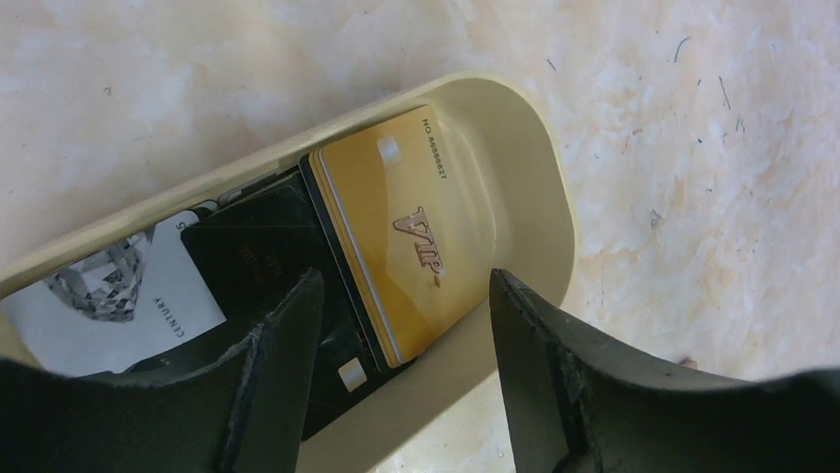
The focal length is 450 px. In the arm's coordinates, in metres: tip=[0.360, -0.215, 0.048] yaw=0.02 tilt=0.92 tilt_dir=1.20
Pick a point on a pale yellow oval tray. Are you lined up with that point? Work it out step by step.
Pale yellow oval tray: at (490, 122)
Spot straight below the gripper: (384, 273)
Error right in the image ≈ 0.042 m
Error up in the image ≈ 0.057 m
Image right, in the arm's axes = (cos(yaw), sin(yaw)) = (cos(0.02), sin(0.02)) = (1.000, 0.020)
Image up, in the arm's axes = (-sin(yaw), cos(yaw)) = (-0.020, 1.000)
Move = error right * image right + error up * image up = 0.042 * (1.000, 0.020) + 0.057 * (-0.020, 1.000) = (0.041, 0.058) m
Goal = tip + move = (0.360, -0.215) + (0.041, 0.058) = (0.401, -0.157) m
Distance to move = sqrt(0.041^2 + 0.058^2) = 0.071 m
Lined up (within 0.02 m)? 0.071 >= 0.02, so no
